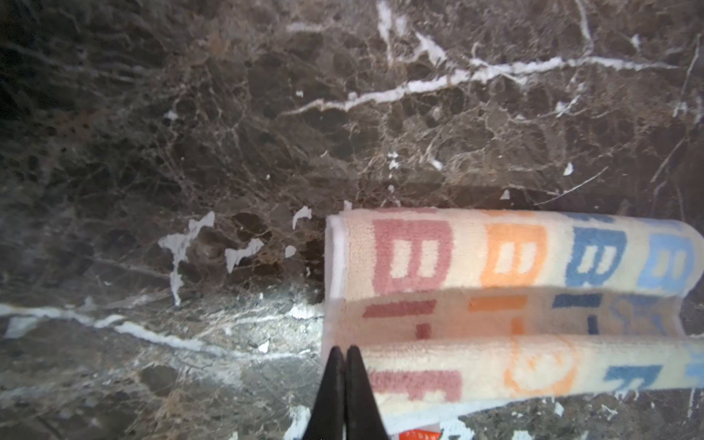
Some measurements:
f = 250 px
Question: Report the depth value at the spot at pixel <366, 161>. Say it as you would aloud.
Answer: thirteen centimetres

Question: Give the depth of the spot at pixel <121, 403> relative to the camera. Say it as you would aloud.
Answer: twelve centimetres

Question: How far back from the lens is the spot at pixel <150, 424>? Say it as you would aloud.
Answer: thirteen centimetres

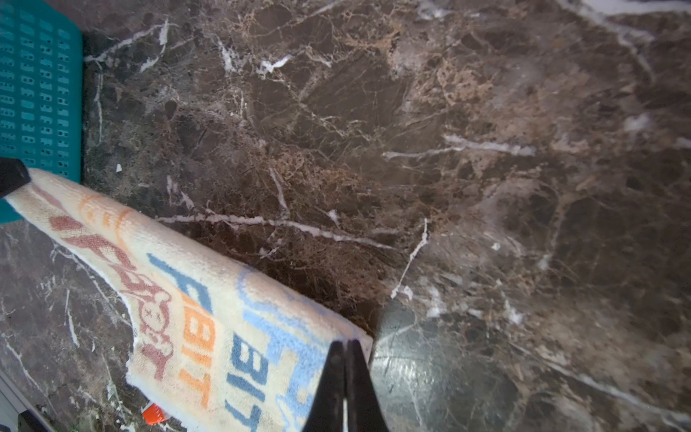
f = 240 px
Question: Report the depth value at the spot at pixel <565, 154>. Say it as you would aloud.
Answer: thirteen centimetres

Question: Give the depth of the spot at pixel <195, 417> relative to the camera. Say it as you would aloud.
Answer: twenty-one centimetres

Question: How far back from the lens is the spot at pixel <594, 255>? Say it as you would aloud.
Answer: twelve centimetres

